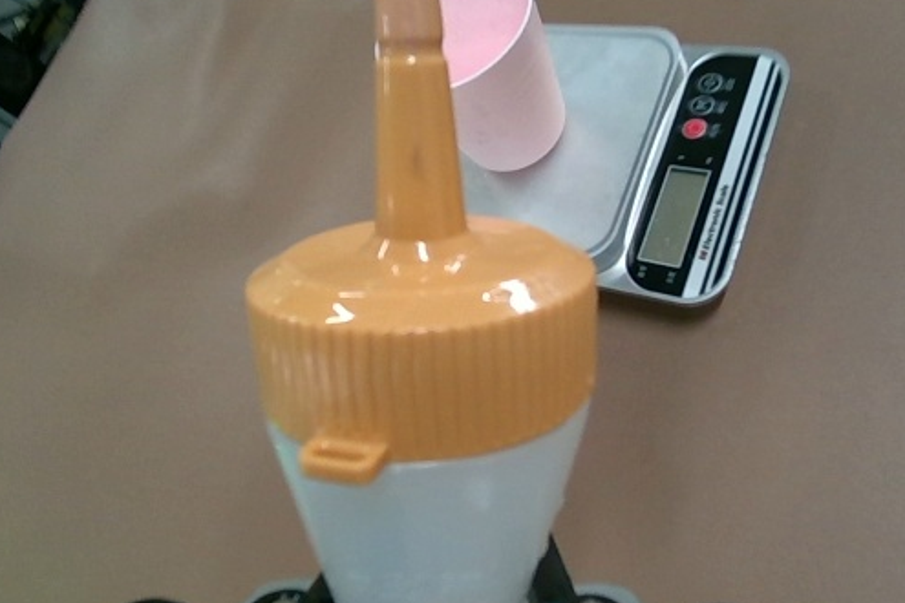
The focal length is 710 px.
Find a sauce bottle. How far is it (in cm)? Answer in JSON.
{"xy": [423, 402], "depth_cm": 8.4}
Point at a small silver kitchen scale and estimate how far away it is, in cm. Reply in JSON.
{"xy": [692, 203], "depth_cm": 34.5}
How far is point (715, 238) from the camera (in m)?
0.333
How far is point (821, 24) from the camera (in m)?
0.381
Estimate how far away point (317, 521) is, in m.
0.099
